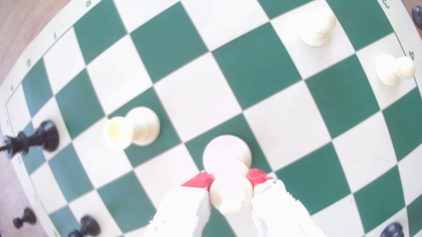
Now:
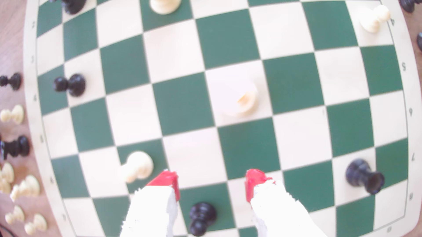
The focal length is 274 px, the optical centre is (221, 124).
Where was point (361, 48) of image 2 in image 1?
[384, 111]
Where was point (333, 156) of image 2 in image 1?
[366, 232]
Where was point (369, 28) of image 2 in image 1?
[388, 82]
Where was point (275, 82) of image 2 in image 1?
[294, 191]
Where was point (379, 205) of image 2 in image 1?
out of view
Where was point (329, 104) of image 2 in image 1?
[357, 189]
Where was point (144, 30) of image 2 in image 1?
[131, 168]
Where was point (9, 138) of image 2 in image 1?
out of view
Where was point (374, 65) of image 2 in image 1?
[400, 124]
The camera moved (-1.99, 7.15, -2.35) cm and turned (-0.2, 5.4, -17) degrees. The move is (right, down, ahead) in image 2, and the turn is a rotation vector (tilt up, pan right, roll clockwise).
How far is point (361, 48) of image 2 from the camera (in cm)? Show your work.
In image 1: (384, 111)
Lens distortion: too large to triangulate
Depth ~ 16.2 cm
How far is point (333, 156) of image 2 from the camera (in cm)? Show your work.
In image 1: (366, 232)
Lens distortion: too large to triangulate
Depth ~ 17.1 cm
